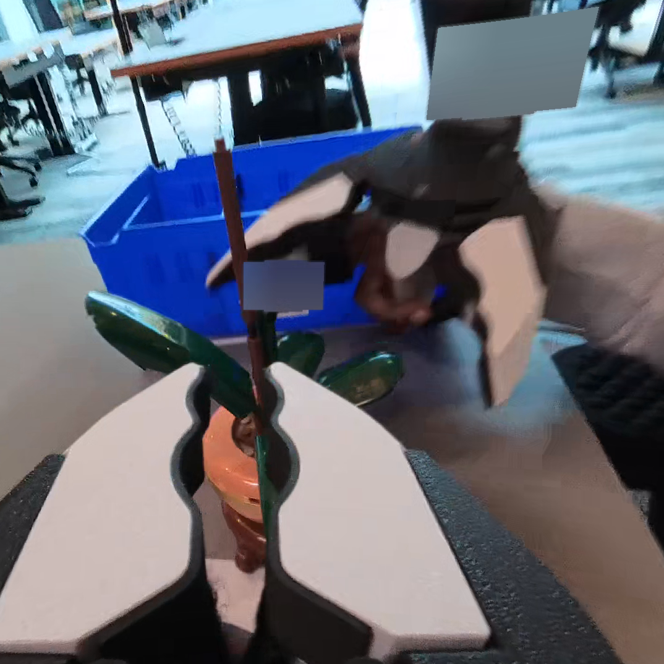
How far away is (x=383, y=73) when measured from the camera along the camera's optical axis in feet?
15.048

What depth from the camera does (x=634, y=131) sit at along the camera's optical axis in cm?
290.4

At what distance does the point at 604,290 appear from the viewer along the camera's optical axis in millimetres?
319

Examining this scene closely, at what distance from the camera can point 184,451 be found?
0.293 ft

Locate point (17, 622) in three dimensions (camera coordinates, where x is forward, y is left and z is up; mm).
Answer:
(54, 41, -38)

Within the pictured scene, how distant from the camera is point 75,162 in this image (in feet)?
12.053

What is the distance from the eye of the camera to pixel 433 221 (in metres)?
0.277

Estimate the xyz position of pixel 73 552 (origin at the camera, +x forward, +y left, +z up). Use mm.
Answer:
(65, 39, -33)

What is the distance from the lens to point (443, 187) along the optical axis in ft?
0.890

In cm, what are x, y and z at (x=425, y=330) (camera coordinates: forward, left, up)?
(41.7, -6.6, -0.4)

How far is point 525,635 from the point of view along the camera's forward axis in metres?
0.064

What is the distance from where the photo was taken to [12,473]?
305mm
